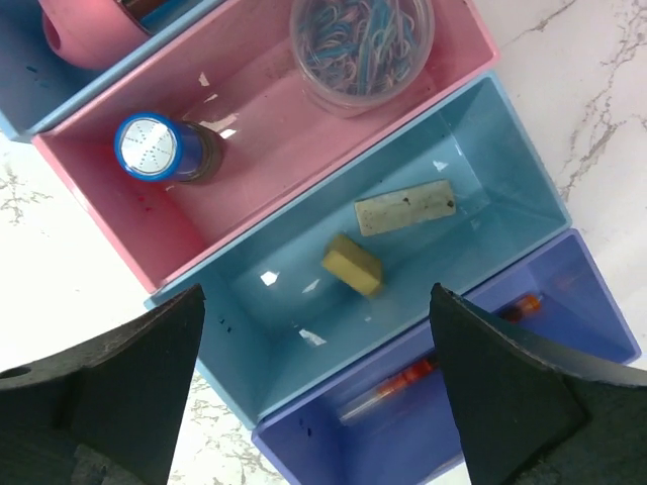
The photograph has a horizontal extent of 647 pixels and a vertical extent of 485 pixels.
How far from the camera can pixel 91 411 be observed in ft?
0.25

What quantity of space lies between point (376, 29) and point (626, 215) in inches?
7.52

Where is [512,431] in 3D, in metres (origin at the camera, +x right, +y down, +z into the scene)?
(0.042, 0.042, 0.086)

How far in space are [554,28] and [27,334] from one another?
359 mm

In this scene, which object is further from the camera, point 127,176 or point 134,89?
point 127,176

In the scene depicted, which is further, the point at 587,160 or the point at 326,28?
the point at 587,160

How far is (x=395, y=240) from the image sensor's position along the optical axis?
23.4 centimetres

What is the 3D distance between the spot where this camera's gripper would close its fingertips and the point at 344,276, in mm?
61

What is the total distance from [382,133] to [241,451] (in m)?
0.23

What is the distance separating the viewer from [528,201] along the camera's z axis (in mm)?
184

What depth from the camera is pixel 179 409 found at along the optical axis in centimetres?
12.1

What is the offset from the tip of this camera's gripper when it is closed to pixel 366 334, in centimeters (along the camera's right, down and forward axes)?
(2.3, 2.2, 3.3)

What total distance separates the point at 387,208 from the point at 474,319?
0.12m

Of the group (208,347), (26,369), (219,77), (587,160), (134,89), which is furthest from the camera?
(587,160)

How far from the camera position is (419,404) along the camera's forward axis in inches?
9.06

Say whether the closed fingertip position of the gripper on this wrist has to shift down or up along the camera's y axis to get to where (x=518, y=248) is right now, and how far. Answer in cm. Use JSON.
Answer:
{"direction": "up", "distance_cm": 1.9}

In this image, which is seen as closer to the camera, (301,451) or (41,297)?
(301,451)

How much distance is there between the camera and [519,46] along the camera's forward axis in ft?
0.71

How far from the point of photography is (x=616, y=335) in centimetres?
18.3

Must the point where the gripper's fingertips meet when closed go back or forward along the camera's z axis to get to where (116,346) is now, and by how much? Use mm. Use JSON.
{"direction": "back", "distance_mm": 58}

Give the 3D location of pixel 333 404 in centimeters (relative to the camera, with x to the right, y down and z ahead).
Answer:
(0.7, 10.4, 25.4)

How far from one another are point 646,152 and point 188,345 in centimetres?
27.2

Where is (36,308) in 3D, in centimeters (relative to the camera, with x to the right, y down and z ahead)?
(-17.4, 4.0, 24.0)

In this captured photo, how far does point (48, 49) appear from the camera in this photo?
7.46 inches

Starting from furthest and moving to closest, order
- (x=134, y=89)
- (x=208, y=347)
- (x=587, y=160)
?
(x=587, y=160), (x=208, y=347), (x=134, y=89)

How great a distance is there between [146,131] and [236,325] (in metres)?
0.11

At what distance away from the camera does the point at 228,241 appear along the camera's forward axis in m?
0.16
